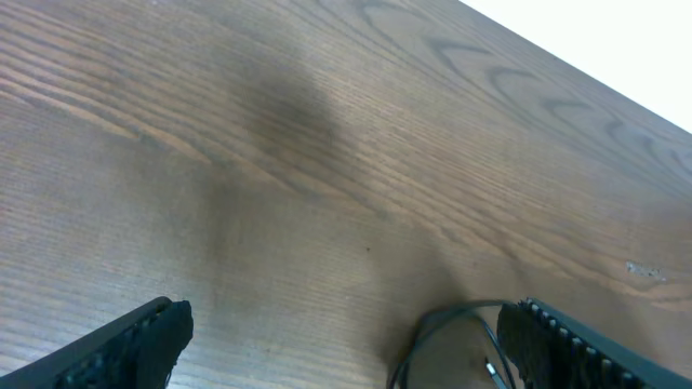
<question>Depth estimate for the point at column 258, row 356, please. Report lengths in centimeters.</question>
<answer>27.9</answer>
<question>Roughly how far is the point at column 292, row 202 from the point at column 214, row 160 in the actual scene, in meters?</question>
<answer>0.077</answer>
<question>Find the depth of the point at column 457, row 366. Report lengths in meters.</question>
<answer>0.343</answer>
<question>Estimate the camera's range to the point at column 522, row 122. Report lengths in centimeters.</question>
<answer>47.6</answer>
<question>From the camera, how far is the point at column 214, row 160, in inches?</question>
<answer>12.1</answer>
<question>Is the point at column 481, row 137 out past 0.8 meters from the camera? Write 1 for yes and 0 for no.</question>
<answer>0</answer>
